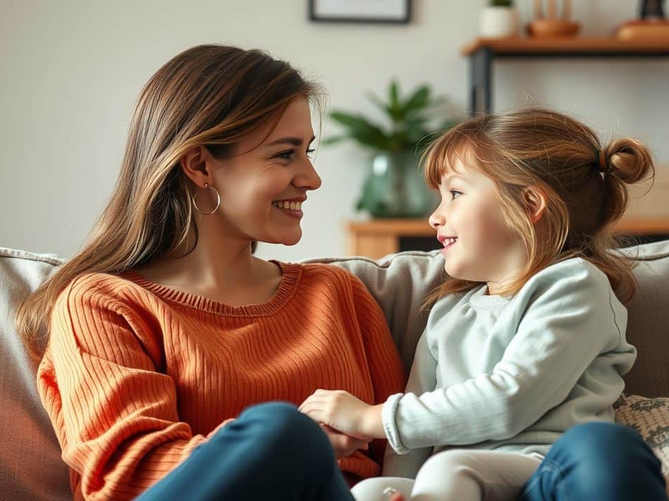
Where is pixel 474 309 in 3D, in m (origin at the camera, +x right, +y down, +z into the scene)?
(0.23, 0.10, 1.46)

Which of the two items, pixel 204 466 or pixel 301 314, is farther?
pixel 301 314

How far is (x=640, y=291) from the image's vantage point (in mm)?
1542

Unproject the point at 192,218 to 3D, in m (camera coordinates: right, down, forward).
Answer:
(-0.24, -0.05, 1.51)

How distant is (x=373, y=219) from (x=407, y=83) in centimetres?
65

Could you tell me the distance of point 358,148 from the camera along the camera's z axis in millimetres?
3760

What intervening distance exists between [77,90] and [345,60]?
109cm

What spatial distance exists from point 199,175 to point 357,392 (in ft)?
1.42

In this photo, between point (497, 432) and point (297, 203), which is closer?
point (497, 432)

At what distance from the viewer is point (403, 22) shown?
3724mm

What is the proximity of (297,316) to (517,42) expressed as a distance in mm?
2323

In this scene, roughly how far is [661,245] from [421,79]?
2.21 meters

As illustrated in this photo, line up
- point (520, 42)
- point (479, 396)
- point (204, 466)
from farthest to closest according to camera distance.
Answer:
point (520, 42)
point (479, 396)
point (204, 466)

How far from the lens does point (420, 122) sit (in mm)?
3547

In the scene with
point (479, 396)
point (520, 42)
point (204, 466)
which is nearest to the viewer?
point (204, 466)

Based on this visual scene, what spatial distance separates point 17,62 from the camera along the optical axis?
11.8 ft

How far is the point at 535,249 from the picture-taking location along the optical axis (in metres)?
1.40

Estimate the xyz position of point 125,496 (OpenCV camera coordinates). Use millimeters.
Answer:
(-269, 318, 1172)

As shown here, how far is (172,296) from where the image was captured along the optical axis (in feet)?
4.61

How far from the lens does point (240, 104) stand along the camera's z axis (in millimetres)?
1439

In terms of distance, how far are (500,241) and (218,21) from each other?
252cm

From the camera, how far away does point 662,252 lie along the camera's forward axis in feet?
5.37
